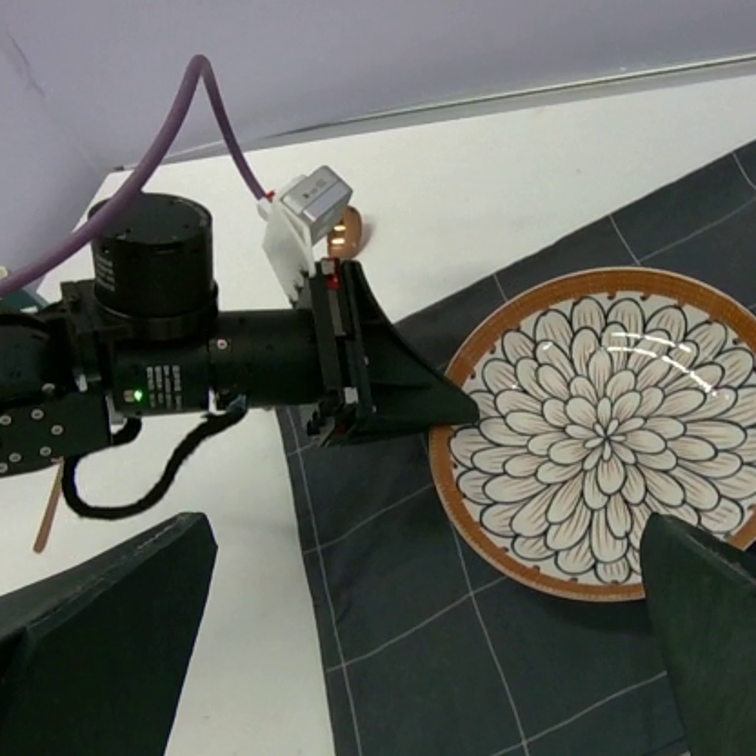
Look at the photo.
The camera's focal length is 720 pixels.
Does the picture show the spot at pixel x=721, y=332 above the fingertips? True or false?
True.

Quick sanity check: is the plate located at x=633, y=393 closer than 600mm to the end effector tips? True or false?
True.

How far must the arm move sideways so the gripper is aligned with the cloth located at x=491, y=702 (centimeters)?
Right by 4cm.

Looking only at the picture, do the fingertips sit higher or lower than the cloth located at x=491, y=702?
Higher.

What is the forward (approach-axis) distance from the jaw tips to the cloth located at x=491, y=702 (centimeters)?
Around 6cm.

